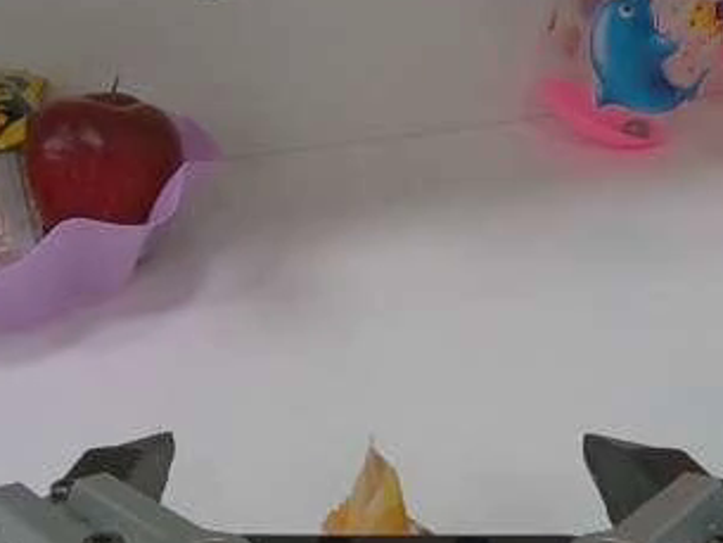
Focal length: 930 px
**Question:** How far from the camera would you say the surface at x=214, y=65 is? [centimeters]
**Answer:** About 56.6 centimeters.

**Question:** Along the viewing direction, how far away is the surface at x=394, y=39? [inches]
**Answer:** About 23.1 inches from the camera.

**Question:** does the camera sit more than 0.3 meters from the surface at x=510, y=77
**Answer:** yes

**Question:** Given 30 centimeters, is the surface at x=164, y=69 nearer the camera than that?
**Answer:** no

